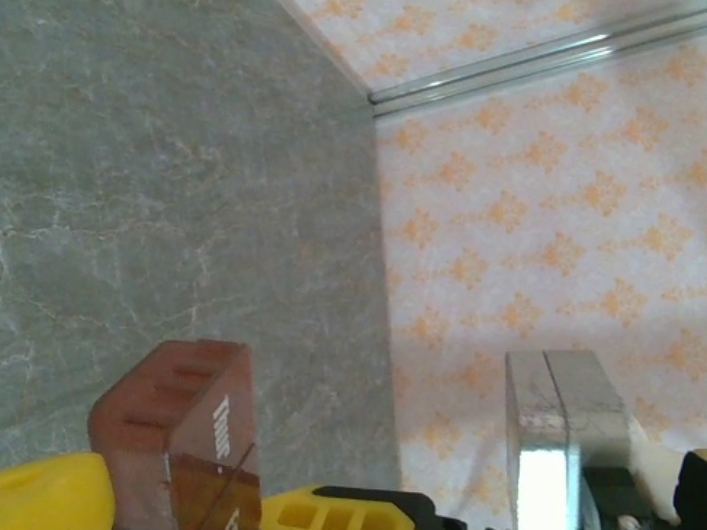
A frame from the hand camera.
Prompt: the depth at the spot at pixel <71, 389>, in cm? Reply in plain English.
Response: Measured from the camera, the spot at pixel <71, 389> is 30.8 centimetres away.

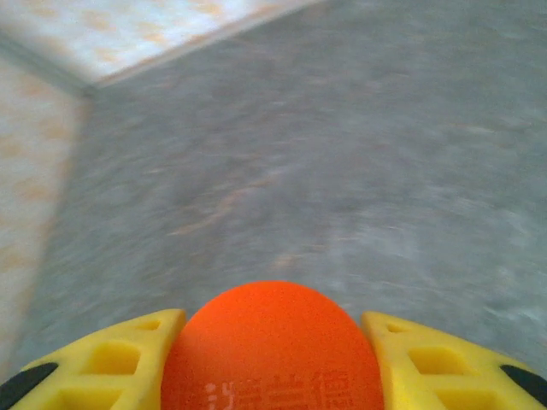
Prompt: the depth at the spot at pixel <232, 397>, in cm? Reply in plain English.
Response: Measured from the camera, the spot at pixel <232, 397> is 6.6 centimetres away.

